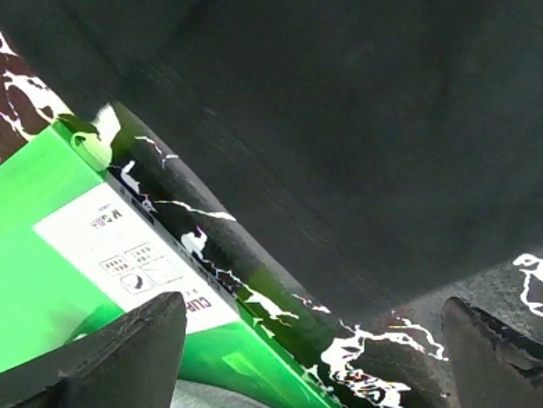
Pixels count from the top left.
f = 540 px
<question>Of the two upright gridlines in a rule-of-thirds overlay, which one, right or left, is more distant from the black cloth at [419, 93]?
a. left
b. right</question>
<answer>a. left</answer>
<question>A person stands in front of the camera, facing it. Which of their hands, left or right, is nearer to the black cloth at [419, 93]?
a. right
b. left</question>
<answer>b. left</answer>
